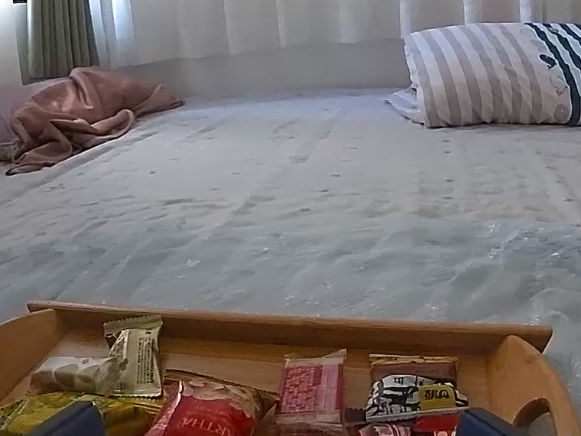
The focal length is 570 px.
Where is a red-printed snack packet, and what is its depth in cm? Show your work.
Position in the image: (311, 385)
Endpoints: (279, 389), (343, 392)
Apparent size = √((343 - 279)² + (392 - 389)²) = 64 px
Actual size ≈ 3.6 cm
Distance = focal length · actual size / apparent size = 570 · 3.6 / 64 = 32.1 cm
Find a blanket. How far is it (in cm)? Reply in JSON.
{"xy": [73, 102], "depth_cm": 132.8}
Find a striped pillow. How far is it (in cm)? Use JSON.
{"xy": [545, 70], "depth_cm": 105.8}
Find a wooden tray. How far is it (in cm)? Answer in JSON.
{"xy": [507, 378], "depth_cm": 30.2}
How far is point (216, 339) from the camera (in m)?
0.39
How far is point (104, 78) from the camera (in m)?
1.46
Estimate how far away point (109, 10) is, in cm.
164.8
